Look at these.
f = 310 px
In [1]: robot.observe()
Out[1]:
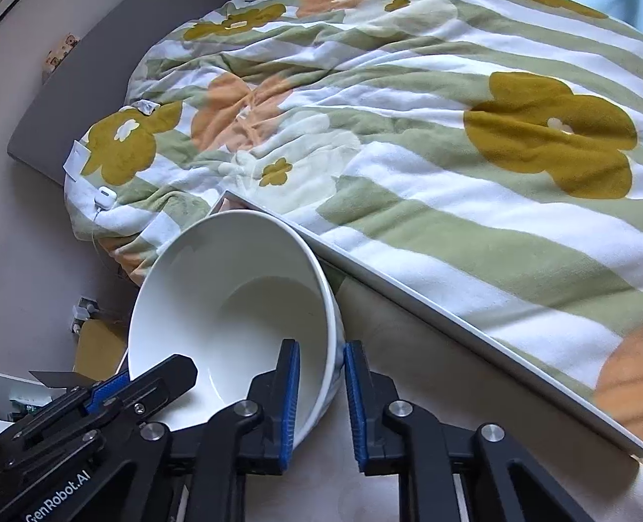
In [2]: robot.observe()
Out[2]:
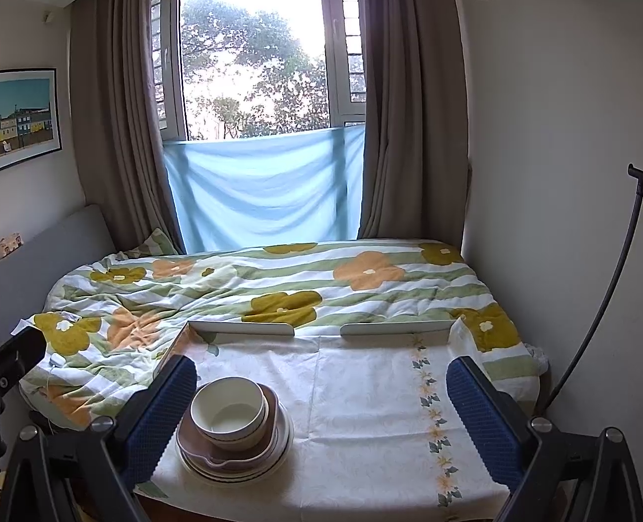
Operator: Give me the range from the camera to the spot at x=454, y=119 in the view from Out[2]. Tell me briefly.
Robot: It's about 129 cm away.
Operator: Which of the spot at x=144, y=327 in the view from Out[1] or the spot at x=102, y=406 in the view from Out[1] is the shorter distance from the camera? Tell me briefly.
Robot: The spot at x=102, y=406 in the view from Out[1] is closest.
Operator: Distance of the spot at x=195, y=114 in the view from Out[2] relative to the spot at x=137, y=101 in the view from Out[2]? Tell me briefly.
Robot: About 36 cm.
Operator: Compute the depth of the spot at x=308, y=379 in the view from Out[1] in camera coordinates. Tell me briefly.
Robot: Its depth is about 13 cm.
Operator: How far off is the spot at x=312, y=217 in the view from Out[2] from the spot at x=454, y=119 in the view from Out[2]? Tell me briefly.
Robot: They're about 95 cm apart.
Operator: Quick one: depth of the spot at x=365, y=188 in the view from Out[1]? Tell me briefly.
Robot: It's about 38 cm away.
